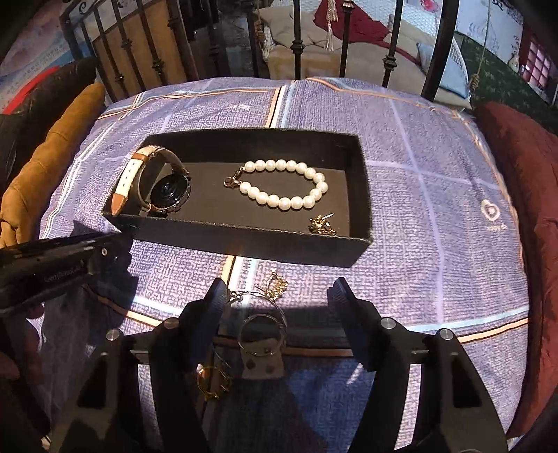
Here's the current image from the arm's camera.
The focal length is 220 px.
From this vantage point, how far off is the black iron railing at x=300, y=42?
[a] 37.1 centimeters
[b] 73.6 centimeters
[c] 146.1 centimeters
[a]
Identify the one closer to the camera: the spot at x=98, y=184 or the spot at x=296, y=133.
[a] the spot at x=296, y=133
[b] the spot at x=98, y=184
[a]
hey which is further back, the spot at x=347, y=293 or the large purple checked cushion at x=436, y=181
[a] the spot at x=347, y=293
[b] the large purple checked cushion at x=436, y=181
[b]
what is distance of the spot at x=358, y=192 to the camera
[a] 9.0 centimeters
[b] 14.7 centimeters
[b]
